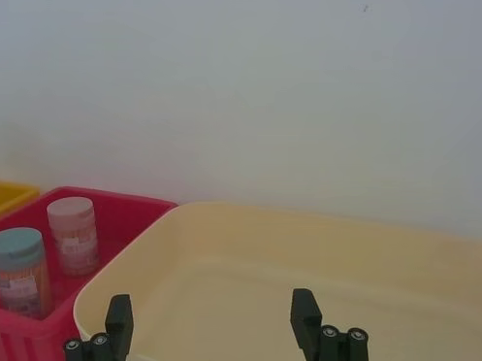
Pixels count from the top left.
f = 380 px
What distance is the pink-lidded jar at (71, 213) from the camera at in cm? Return JSON.
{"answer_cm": 40.6}
Sanity check: how long is the pink-lidded jar at (71, 213) really in cm? Return JSON.
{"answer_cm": 8.9}
Before I do anything, I need to know how wide the pink-lidded jar at (71, 213) is. Report lengths in cm. Return JSON.
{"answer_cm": 4.4}
